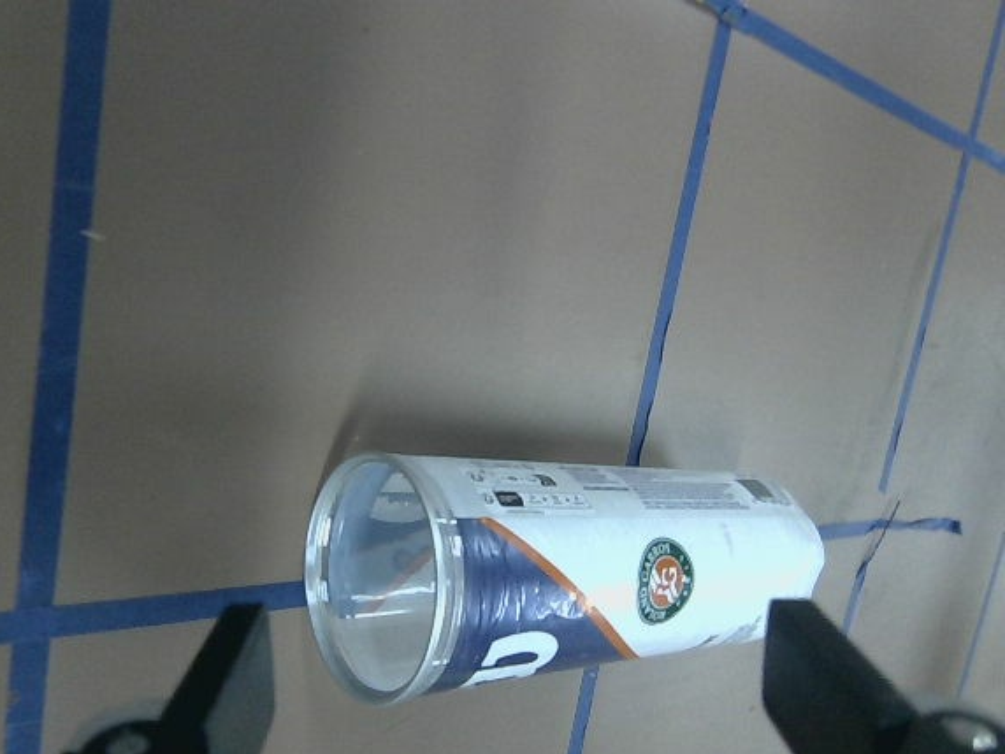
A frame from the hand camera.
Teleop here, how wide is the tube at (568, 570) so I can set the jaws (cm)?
About 6.7 centimeters

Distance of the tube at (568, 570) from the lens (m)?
About 0.249 meters

